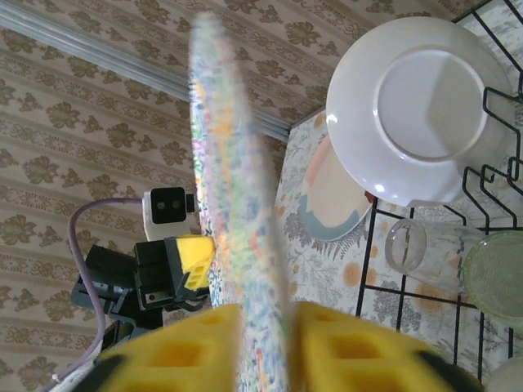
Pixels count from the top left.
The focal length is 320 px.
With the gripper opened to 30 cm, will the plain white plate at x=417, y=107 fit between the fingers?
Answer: yes
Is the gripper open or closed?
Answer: It looks closed or nearly closed.
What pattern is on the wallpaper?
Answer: It has rows of brown floral motifs with stripes on a beige background.
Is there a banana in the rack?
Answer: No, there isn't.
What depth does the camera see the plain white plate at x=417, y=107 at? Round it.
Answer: 31 cm
